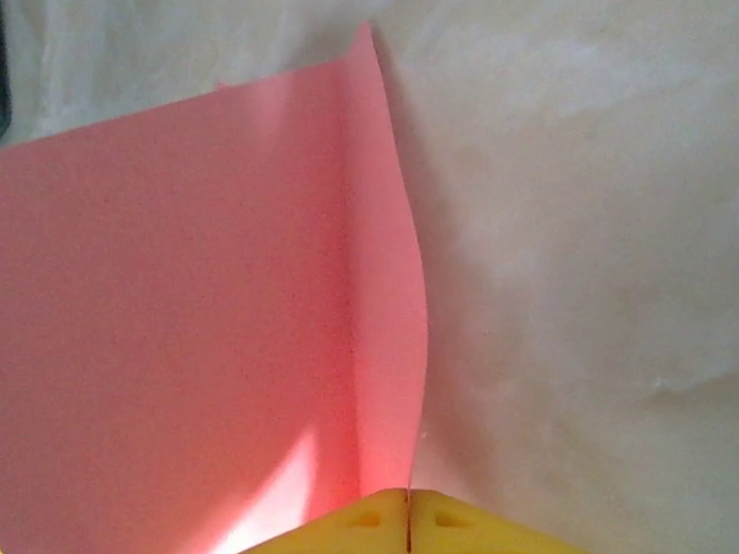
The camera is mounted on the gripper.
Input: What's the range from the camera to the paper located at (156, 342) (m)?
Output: 0.096 m
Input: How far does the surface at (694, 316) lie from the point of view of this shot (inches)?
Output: 2.7 in
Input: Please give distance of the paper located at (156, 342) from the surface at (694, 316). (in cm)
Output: 8.1 cm
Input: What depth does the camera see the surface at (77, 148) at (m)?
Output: 0.089 m
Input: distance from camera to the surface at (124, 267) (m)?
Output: 0.093 m
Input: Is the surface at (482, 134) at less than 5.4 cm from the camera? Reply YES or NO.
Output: NO
